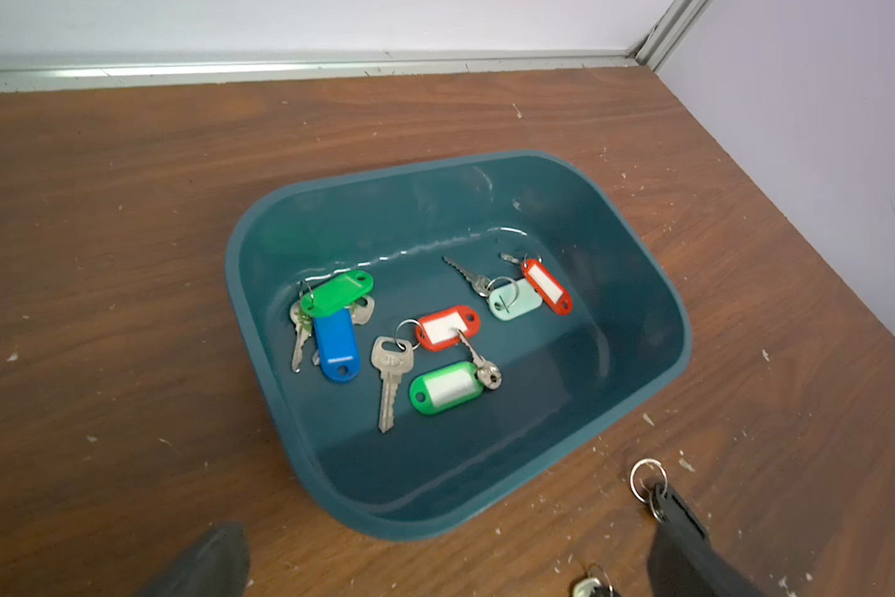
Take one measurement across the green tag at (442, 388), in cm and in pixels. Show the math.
True size: about 4.2 cm
Edges: (410, 400), (475, 377)
Apparent size = sqrt((475 - 410)^2 + (400 - 377)^2) = 69 px
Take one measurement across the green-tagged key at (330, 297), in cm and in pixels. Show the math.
True size: about 4.8 cm
Edges: (303, 311), (371, 277)
Apparent size = sqrt((371 - 303)^2 + (311 - 277)^2) = 76 px
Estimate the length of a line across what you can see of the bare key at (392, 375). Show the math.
True size: about 5.0 cm
Edges: (392, 337), (392, 427)
Apparent size = 427 - 337 = 90 px
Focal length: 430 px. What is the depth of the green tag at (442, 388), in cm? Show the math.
Distance from the camera = focal length * true size / apparent size = 430 * 4.2 / 69 = 26.2 cm
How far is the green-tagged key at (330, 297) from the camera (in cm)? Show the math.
Distance from the camera = focal length * true size / apparent size = 430 * 4.8 / 76 = 27.2 cm
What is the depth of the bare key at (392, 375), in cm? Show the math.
Distance from the camera = focal length * true size / apparent size = 430 * 5.0 / 90 = 23.9 cm
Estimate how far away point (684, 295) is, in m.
0.388
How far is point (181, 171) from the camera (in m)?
0.279
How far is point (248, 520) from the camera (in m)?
0.196
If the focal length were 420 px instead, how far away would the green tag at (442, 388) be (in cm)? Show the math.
Distance from the camera = focal length * true size / apparent size = 420 * 4.2 / 69 = 25.6 cm
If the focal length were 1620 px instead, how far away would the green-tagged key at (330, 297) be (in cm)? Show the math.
Distance from the camera = focal length * true size / apparent size = 1620 * 4.8 / 76 = 102.3 cm
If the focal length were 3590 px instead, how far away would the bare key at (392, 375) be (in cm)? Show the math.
Distance from the camera = focal length * true size / apparent size = 3590 * 5.0 / 90 = 199.4 cm
